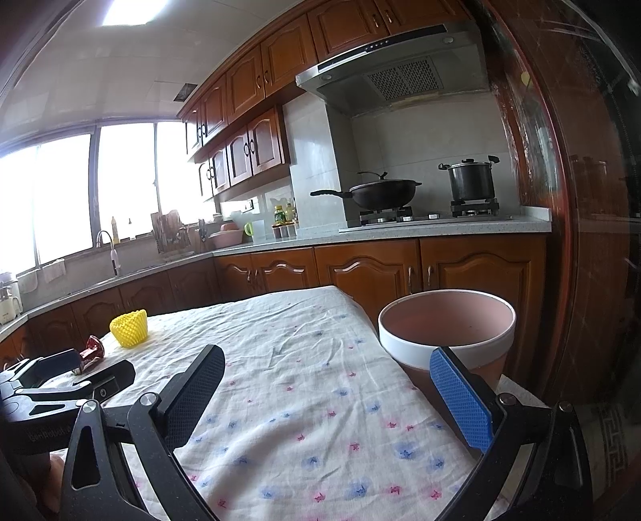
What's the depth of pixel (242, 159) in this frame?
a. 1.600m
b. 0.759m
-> a
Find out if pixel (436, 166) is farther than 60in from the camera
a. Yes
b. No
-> b
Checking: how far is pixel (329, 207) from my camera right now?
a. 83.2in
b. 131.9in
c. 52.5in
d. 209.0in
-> c
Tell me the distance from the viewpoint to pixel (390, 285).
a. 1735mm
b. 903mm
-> b
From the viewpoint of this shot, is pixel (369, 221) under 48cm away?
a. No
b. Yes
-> a
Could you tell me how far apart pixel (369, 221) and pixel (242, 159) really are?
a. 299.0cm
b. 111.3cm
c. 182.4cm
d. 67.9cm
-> b
